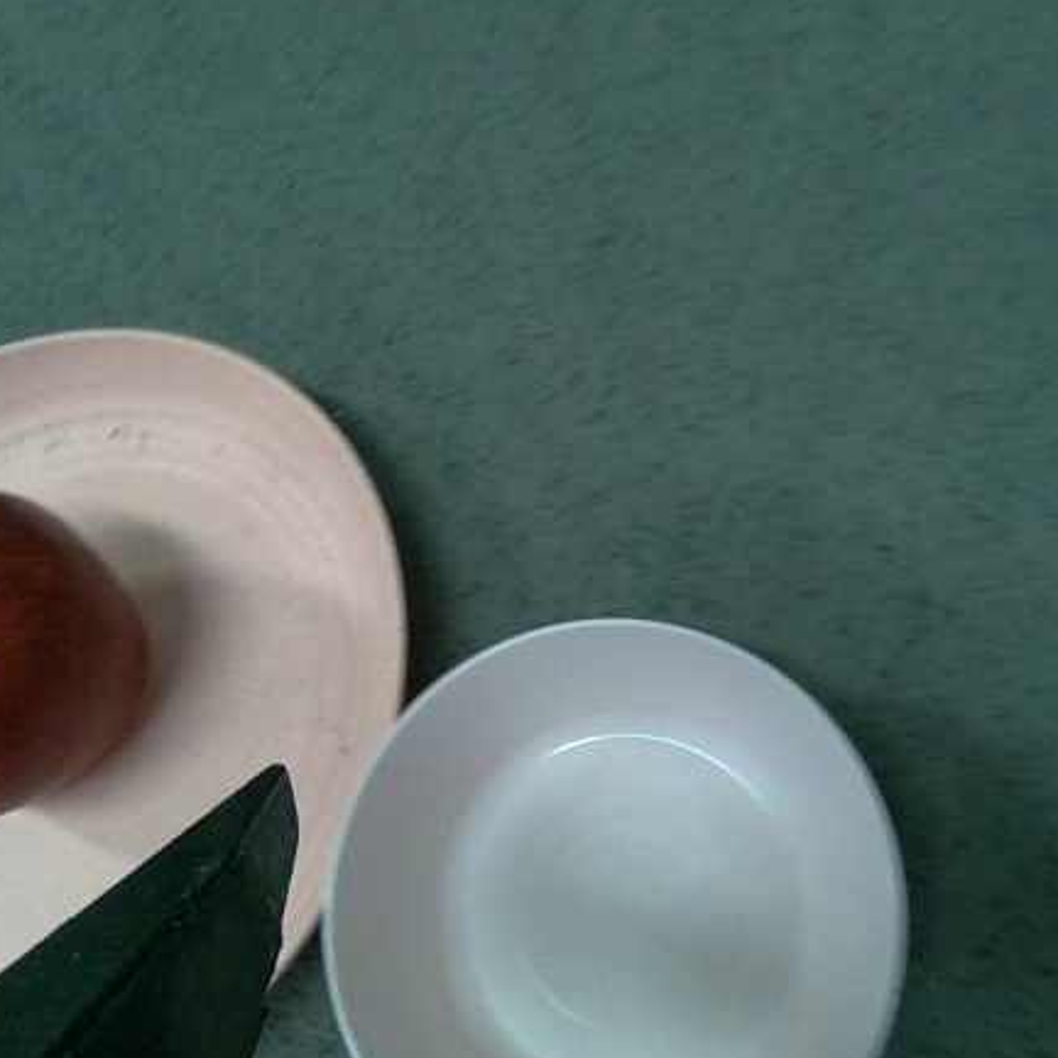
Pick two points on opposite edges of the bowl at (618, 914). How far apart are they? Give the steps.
Physical span ≈ 12.2 cm
Edge pixels: (329, 884), (902, 884)
Span in pixels = 902 − 329 = 573 px
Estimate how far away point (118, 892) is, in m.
0.08
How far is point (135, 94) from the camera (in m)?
0.39
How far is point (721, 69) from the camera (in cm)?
34.6
